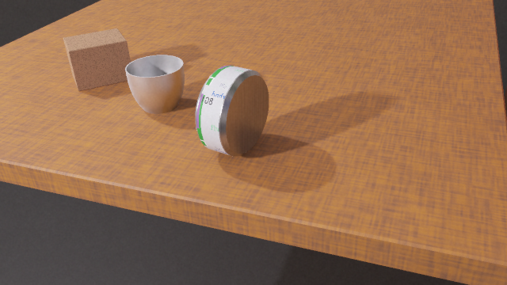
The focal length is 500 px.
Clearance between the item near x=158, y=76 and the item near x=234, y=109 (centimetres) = 8.3
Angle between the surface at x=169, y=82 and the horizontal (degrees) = 88
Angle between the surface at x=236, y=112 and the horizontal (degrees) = 90
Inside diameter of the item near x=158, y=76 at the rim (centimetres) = 6.3
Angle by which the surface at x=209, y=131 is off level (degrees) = 88
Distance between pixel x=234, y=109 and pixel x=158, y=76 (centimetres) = 13.2
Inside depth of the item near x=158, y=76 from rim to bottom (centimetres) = 4.9
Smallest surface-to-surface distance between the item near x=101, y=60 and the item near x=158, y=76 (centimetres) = 6.1
